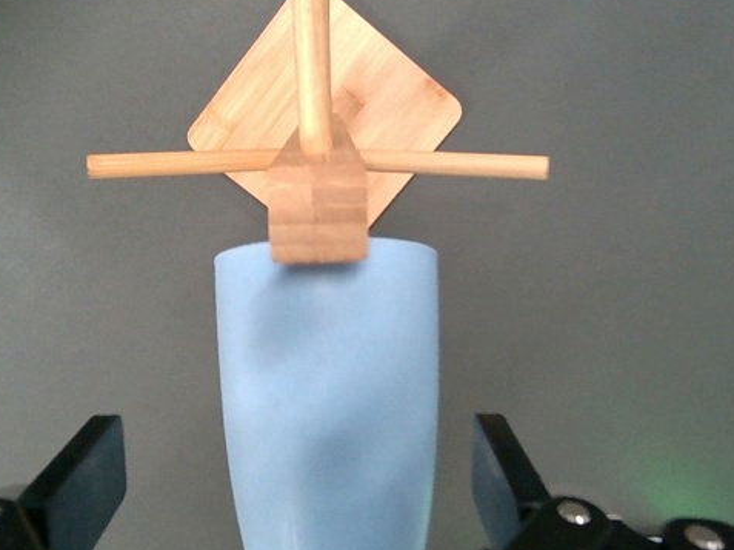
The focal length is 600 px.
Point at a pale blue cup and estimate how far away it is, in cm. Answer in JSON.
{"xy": [326, 345], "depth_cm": 17.0}
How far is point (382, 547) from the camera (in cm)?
17.4
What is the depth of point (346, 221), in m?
0.148
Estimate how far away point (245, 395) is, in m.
0.182
